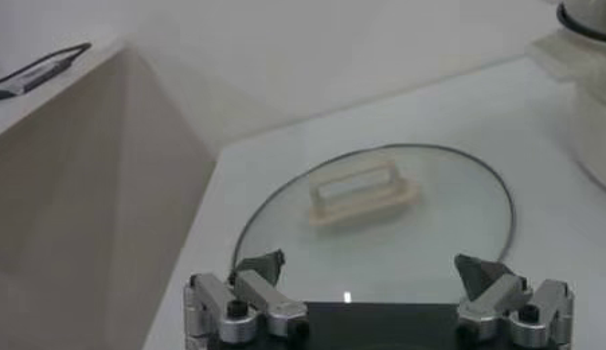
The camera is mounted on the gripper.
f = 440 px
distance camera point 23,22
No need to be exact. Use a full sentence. The camera is separated from point 23,22 by 64 cm.
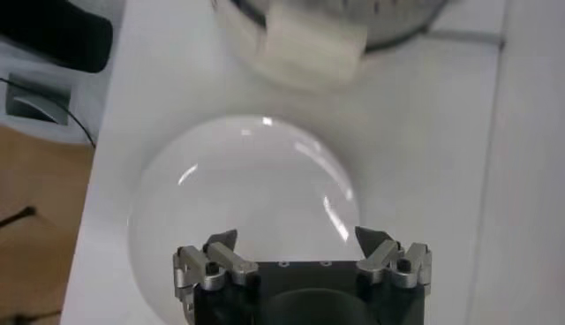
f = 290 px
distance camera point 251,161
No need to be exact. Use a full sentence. The camera is separated from point 251,161 by 41 cm.
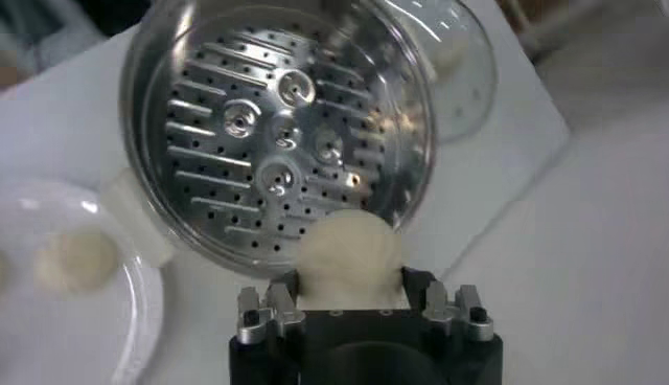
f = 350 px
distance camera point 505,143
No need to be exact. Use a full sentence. The camera is separated from point 505,143 by 68 cm.
